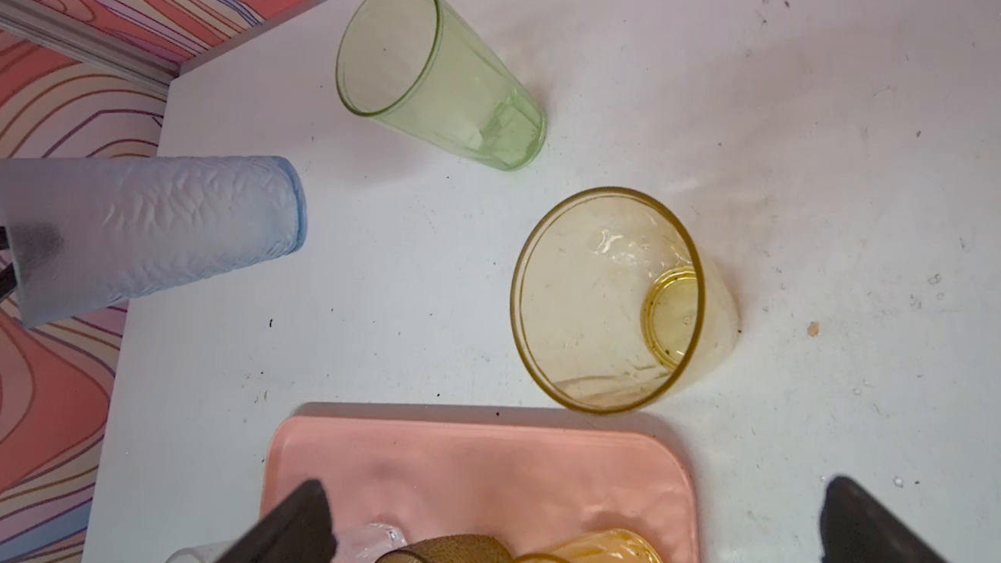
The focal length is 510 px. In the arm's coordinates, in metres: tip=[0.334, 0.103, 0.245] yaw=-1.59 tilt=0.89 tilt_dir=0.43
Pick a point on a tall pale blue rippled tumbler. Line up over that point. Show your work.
Tall pale blue rippled tumbler: pixel (119, 229)
Going straight down, the gripper lands at: (756, 425)
Error right in the picture ≈ -0.293 m
Error up in the picture ≈ 0.097 m
Picture right, in the arm's axes = (cos(yaw), sin(yaw)) = (cos(-1.59), sin(-1.59)) = (-0.019, -1.000)
Picture up, in the arm's axes = (-sin(yaw), cos(yaw)) = (1.000, -0.019)
Move = error right × picture right + error up × picture up = -0.293 × (-0.019, -1.000) + 0.097 × (1.000, -0.019) = (0.103, 0.291) m
Target = tip + move = (0.334, 0.103) + (0.103, 0.291) = (0.437, 0.394) m
Length of the move = √(0.103² + 0.291²) = 0.309 m
Lined up to begin with (within 0.02 m)? 0.309 ≥ 0.02, so no
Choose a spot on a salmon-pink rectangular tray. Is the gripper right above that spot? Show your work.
Salmon-pink rectangular tray: pixel (528, 485)
Going straight down, the gripper lands at: (756, 425)
Error right in the picture ≈ -0.150 m
Error up in the picture ≈ -0.039 m
Picture right, in the arm's axes = (cos(yaw), sin(yaw)) = (cos(-1.59), sin(-1.59)) = (-0.019, -1.000)
Picture up, in the arm's axes = (-sin(yaw), cos(yaw)) = (1.000, -0.019)
Move = error right × picture right + error up × picture up = -0.150 × (-0.019, -1.000) + (-0.039) × (1.000, -0.019) = (-0.036, 0.151) m
Target = tip + move = (0.334, 0.103) + (-0.036, 0.151) = (0.298, 0.254) m
Length of the move = √((-0.036)² + 0.151²) = 0.155 m
Lined up (within 0.02 m)? 0.155 ≥ 0.02, so no
